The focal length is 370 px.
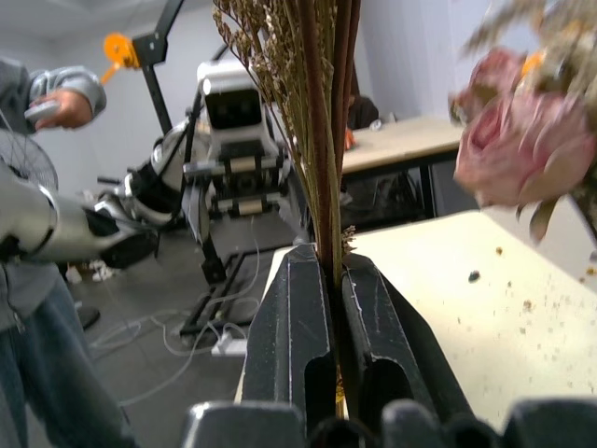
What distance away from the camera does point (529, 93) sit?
0.129m

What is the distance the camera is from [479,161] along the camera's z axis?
145 millimetres

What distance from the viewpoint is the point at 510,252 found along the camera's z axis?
532mm

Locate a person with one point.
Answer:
(47, 359)

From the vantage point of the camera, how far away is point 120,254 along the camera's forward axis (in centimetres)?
40.1

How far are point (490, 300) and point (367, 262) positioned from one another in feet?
1.416

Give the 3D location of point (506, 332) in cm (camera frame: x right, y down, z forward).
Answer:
(22.4, 11.5, 38.4)

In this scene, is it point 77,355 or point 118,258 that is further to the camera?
point 77,355

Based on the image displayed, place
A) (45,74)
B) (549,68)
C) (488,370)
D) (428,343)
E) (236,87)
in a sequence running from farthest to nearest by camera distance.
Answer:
(45,74) → (488,370) → (236,87) → (549,68) → (428,343)

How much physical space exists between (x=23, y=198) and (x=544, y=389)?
0.482 m

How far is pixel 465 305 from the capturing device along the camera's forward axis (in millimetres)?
442

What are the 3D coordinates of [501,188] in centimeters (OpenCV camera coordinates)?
(8.2, -1.4, 14.5)

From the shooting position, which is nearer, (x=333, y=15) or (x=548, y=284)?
(x=333, y=15)

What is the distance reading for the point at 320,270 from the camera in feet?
0.249

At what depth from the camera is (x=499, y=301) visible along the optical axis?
1.420 feet

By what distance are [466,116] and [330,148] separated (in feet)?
0.403

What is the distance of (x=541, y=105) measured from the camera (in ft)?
0.409

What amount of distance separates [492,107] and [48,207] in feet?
1.231
